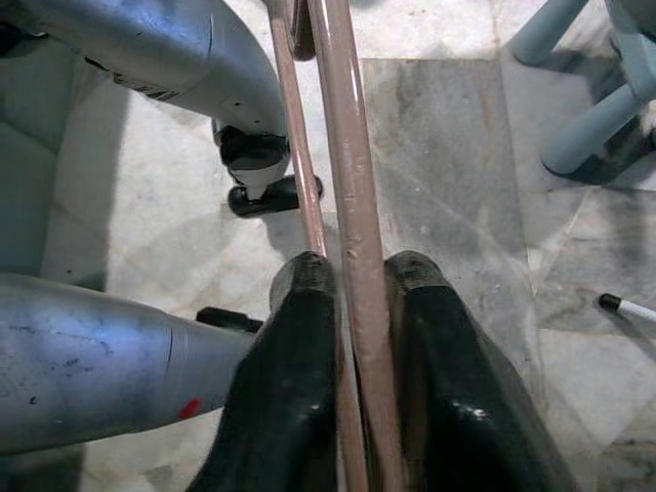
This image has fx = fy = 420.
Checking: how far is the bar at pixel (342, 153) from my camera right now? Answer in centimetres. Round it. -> 8 centimetres
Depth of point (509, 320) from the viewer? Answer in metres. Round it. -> 0.81 metres
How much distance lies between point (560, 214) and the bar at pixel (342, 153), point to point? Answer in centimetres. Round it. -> 92 centimetres
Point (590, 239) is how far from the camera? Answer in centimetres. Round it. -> 85 centimetres
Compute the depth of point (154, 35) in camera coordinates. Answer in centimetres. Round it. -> 27 centimetres
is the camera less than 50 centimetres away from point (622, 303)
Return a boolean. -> false
